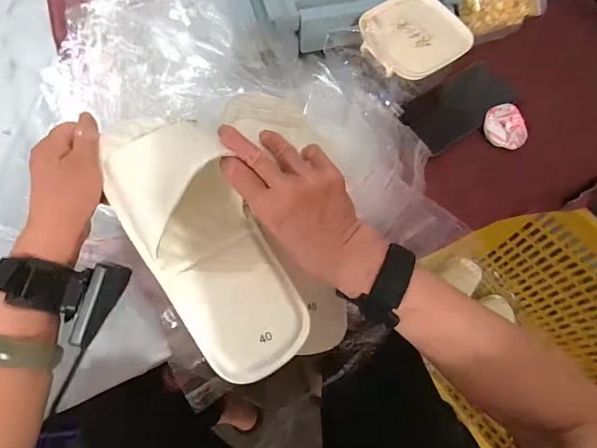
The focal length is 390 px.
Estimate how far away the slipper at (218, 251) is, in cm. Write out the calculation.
Opposite edges: (137, 122), (265, 377)
Real size across the line of sight ~ 23.4 cm
Size in the image = sqrt((265 - 137)**2 + (377 - 122)**2) = 285 px
Depth = focal length * real size / size in the image = 390 * 23.4 / 285 = 32.0 cm
